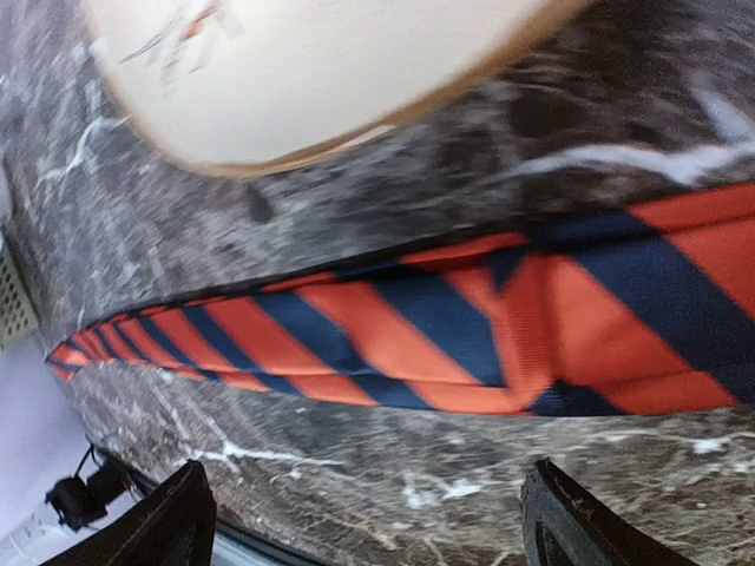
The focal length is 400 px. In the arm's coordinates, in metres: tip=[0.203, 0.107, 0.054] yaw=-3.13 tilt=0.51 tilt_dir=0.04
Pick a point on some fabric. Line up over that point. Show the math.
Fabric: at (611, 313)
Spot straight below the gripper: (427, 401)
Error right in the picture ≈ 0.045 m
Error up in the picture ≈ 0.046 m
Picture right, in the arm's axes = (cos(yaw), sin(yaw)) = (cos(-3.13), sin(-3.13)) = (-1.000, -0.012)
Picture up, in the arm's axes = (-sin(yaw), cos(yaw)) = (0.012, -1.000)
Move = error right × picture right + error up × picture up = 0.045 × (-1.000, -0.012) + 0.046 × (0.012, -1.000) = (-0.044, -0.047) m
Target = tip + move = (0.203, 0.107) + (-0.044, -0.047) = (0.159, 0.060) m
Length of the move = √((-0.044)² + (-0.047)²) = 0.064 m
Lined up before moving (within 0.02 m)? 0.064 ≥ 0.02, so no
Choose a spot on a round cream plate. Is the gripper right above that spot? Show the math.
Round cream plate: at (242, 87)
Spot straight below the gripper: (427, 401)
Error right in the picture ≈ -0.060 m
Error up in the picture ≈ 0.094 m
Picture right, in the arm's axes = (cos(yaw), sin(yaw)) = (cos(-3.13), sin(-3.13)) = (-1.000, -0.012)
Picture up, in the arm's axes = (-sin(yaw), cos(yaw)) = (0.012, -1.000)
Move = error right × picture right + error up × picture up = -0.060 × (-1.000, -0.012) + 0.094 × (0.012, -1.000) = (0.061, -0.093) m
Target = tip + move = (0.203, 0.107) + (0.061, -0.093) = (0.264, 0.014) m
Length of the move = √(0.061² + (-0.093)²) = 0.111 m
Lined up (within 0.02 m)? 0.111 ≥ 0.02, so no
